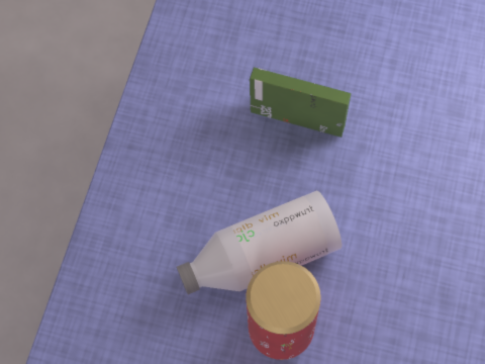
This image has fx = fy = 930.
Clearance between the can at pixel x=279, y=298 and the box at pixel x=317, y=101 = 7.3 inches
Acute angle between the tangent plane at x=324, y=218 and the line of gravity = 77°
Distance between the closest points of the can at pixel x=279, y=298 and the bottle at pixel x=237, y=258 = 0.4 inches
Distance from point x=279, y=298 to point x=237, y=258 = 3.6 inches
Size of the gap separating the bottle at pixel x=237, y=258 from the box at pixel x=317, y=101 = 3.2 inches
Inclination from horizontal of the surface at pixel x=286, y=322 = 0°
